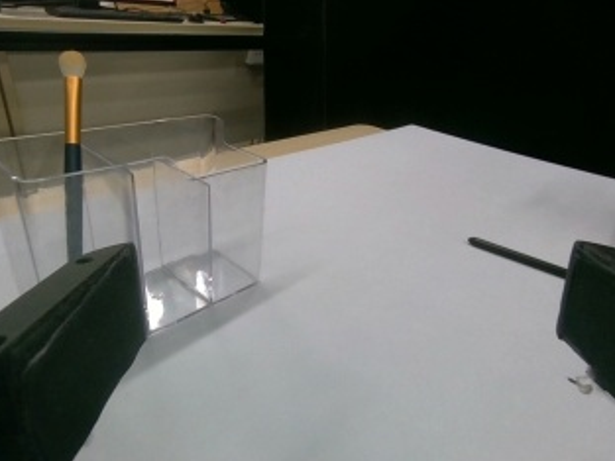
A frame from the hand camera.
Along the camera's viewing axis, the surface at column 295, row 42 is 58 in out.
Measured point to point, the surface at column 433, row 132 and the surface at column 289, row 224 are 17 in apart.
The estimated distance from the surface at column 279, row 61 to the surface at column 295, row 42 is 3 in.
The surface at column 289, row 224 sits 14 in from the camera.
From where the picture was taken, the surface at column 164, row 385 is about 8 in away.
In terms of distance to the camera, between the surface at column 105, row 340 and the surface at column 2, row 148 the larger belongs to the surface at column 2, row 148.
